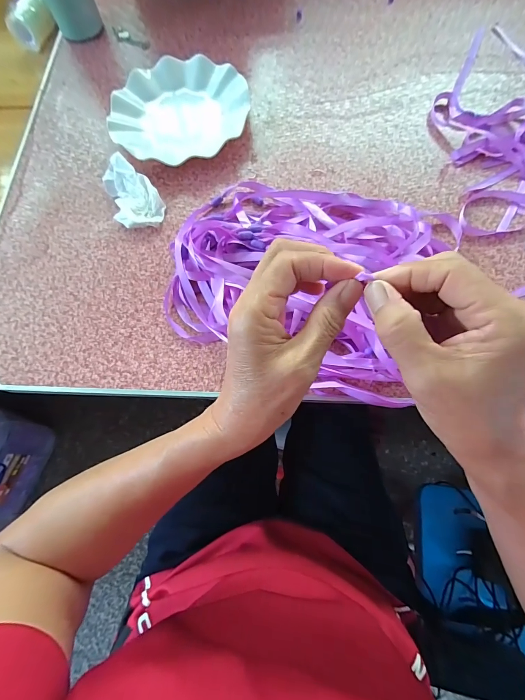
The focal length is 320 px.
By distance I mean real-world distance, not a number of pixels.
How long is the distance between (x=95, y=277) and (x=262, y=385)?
28.7 cm

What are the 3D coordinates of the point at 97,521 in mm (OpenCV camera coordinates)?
(-123, 128, 236)

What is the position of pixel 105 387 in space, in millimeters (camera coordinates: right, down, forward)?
(-165, 39, 334)

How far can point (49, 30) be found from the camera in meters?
0.507

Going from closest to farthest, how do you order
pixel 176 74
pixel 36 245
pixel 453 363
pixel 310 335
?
pixel 453 363
pixel 310 335
pixel 36 245
pixel 176 74

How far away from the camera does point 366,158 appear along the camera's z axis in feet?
1.344

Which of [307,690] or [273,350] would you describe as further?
[307,690]

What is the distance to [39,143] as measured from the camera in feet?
1.415

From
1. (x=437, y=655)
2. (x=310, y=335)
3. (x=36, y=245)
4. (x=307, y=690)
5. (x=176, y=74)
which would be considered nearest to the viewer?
(x=310, y=335)

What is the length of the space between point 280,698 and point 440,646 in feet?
1.488

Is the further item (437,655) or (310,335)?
(437,655)

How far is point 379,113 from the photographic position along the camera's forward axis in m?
0.431

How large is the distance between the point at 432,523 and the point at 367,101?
68.4cm

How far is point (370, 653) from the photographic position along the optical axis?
25.6 cm

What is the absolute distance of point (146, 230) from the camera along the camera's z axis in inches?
15.28

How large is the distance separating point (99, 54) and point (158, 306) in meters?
0.436

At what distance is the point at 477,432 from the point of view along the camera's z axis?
0.558 ft

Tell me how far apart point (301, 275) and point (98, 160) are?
39.7cm

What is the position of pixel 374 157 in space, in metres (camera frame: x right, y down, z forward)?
(0.145, -0.249, 0.411)

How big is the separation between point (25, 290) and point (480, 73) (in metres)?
0.667

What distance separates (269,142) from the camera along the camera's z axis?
424 mm

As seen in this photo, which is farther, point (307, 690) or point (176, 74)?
point (176, 74)

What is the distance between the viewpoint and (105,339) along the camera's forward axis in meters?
0.351
